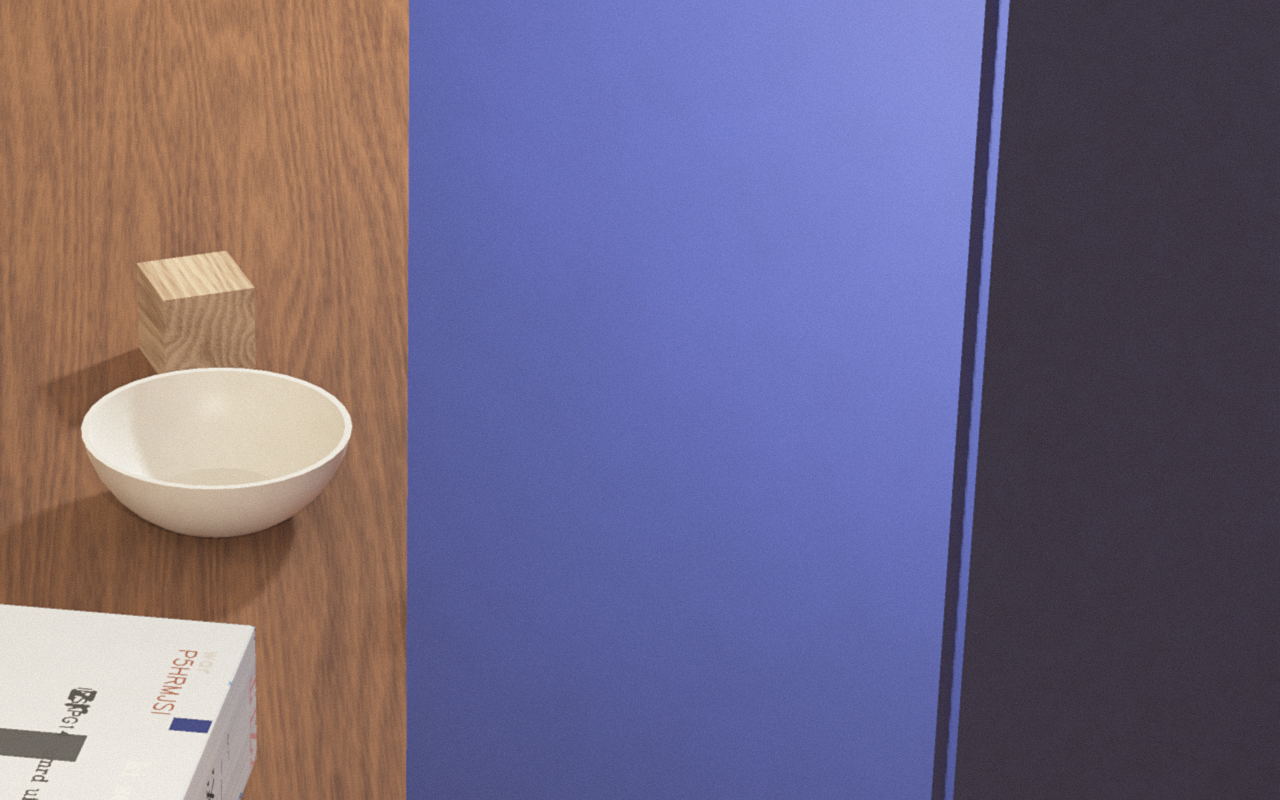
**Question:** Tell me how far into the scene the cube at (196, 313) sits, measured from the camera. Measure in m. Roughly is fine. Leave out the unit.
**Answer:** 2.0

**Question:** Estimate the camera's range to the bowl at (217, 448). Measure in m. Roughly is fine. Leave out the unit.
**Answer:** 2.0

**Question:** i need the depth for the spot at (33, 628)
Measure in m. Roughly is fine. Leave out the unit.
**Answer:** 1.7

